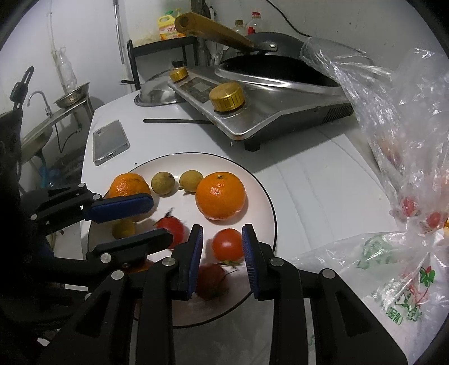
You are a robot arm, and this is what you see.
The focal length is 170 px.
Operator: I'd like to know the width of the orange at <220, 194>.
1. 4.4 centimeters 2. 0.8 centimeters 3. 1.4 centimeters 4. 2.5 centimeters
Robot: 1. 4.4 centimeters
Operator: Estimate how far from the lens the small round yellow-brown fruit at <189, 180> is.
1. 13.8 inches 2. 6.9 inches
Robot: 2. 6.9 inches
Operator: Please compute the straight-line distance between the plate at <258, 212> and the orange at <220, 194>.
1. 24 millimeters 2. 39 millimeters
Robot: 2. 39 millimeters
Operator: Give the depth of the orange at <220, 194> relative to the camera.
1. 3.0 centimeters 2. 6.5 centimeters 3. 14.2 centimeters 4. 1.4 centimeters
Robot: 3. 14.2 centimeters
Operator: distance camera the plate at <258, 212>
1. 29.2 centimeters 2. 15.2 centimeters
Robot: 2. 15.2 centimeters
